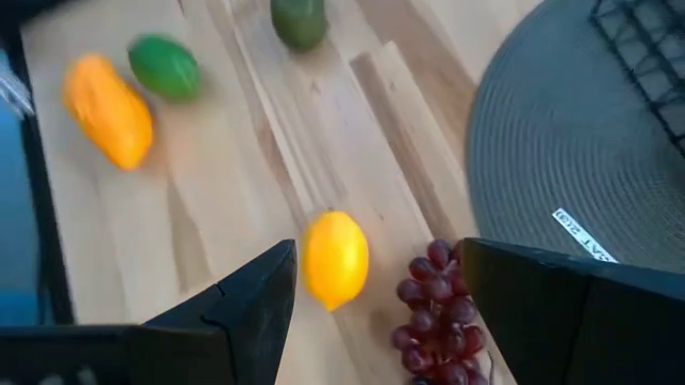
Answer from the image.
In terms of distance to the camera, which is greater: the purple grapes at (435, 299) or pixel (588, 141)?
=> pixel (588, 141)
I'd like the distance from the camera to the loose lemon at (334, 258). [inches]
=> 9.3 inches
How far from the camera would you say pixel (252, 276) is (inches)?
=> 3.1 inches
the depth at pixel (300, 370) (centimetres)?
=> 26.6 centimetres
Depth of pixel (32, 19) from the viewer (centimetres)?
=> 38.7 centimetres
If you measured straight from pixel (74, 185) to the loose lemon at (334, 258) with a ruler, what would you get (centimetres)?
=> 28.3 centimetres
